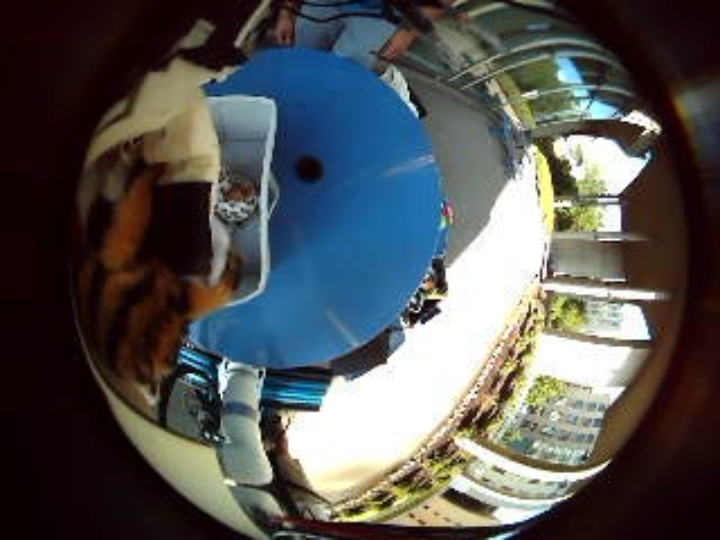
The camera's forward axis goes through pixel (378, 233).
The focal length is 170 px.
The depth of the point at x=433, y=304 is 1.37 meters.
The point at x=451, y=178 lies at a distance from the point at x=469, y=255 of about 1.11 meters.
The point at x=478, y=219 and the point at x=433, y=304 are 1.78 meters apart.
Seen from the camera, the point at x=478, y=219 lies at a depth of 2.40 meters.
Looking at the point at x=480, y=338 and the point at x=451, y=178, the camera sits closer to the point at x=451, y=178.
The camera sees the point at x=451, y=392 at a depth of 2.35 meters.
